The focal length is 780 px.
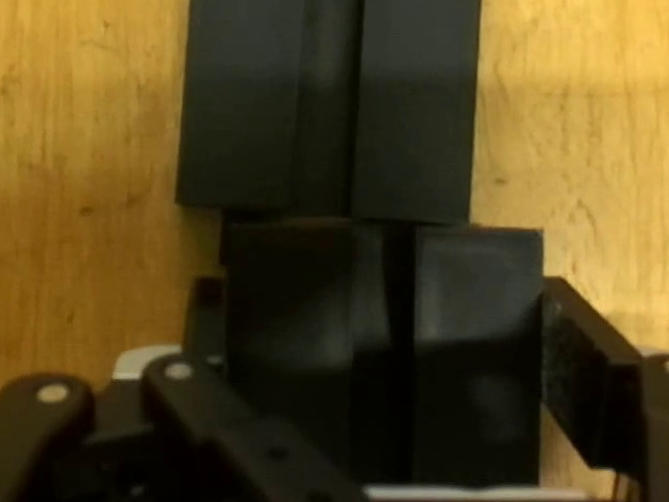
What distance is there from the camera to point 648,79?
0.193 m

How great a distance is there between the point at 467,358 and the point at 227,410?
0.066m

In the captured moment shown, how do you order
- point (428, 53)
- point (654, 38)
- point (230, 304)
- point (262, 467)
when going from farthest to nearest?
1. point (654, 38)
2. point (428, 53)
3. point (230, 304)
4. point (262, 467)

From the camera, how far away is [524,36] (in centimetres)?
18.9

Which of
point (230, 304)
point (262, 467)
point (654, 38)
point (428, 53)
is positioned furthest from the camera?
point (654, 38)

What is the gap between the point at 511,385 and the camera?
0.158m

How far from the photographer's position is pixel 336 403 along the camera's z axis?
5.95 inches

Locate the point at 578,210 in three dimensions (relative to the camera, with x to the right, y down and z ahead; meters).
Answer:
(0.056, -0.010, 0.190)

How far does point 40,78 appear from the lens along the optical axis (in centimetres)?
17.3

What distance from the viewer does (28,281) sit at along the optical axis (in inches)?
6.81

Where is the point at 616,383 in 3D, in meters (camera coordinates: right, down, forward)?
(0.046, 0.022, 0.137)

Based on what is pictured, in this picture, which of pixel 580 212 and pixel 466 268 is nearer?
pixel 466 268

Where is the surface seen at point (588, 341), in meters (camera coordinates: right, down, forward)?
(0.044, 0.016, 0.144)

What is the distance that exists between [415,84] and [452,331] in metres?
0.054

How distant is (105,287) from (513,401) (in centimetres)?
9.1

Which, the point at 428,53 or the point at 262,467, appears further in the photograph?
the point at 428,53

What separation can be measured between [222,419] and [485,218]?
10.3cm

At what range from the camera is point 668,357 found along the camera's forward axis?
13.5cm

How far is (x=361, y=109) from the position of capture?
169 mm

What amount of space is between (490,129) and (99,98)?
9.2 cm

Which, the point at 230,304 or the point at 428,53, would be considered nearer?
the point at 230,304

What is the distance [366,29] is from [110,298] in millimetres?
83

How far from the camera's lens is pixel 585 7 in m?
0.191
